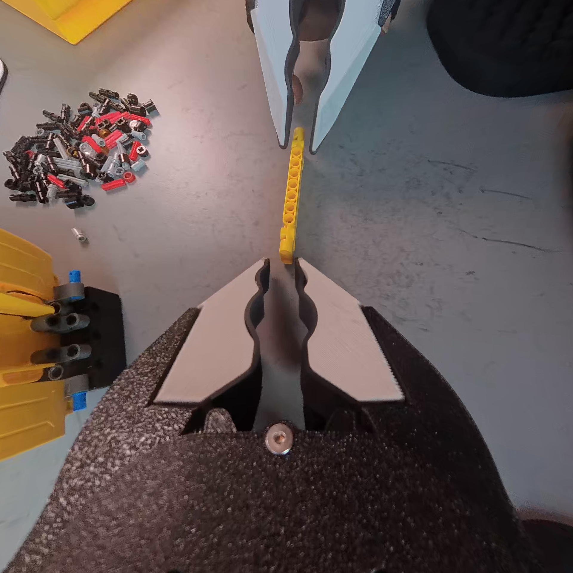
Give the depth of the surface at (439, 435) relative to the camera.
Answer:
5.7 cm, roughly.
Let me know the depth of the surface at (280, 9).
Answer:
12.4 cm, roughly.
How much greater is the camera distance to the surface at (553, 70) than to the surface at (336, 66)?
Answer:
4.2 cm behind.
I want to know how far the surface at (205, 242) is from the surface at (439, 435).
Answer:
About 15.9 cm.
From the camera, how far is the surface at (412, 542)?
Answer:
Somewhere near 3.9 cm.
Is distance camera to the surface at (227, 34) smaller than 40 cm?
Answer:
yep
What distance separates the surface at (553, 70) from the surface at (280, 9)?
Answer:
20.2 cm or so.
